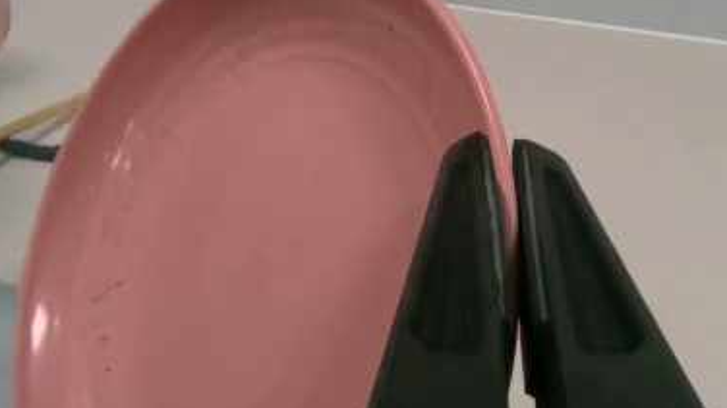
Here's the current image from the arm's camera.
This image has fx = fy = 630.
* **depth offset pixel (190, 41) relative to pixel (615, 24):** -0.51 m
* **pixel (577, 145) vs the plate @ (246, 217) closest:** the plate @ (246, 217)
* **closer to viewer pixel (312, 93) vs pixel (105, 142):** pixel (312, 93)
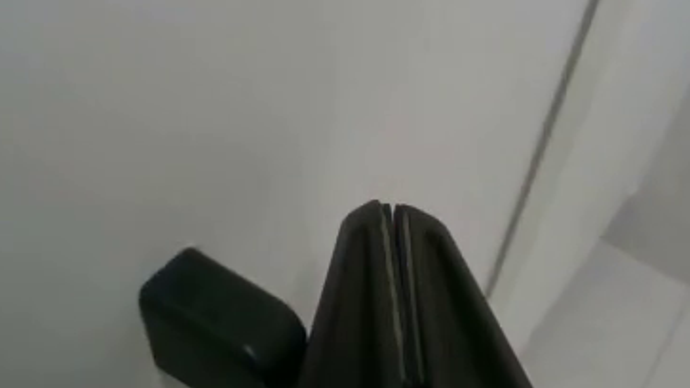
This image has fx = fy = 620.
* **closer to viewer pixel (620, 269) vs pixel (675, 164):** pixel (675, 164)
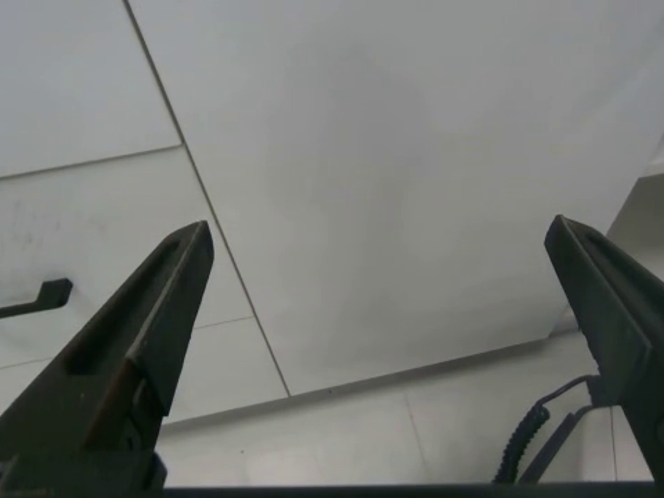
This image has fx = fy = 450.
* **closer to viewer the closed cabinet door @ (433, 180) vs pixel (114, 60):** pixel (114, 60)
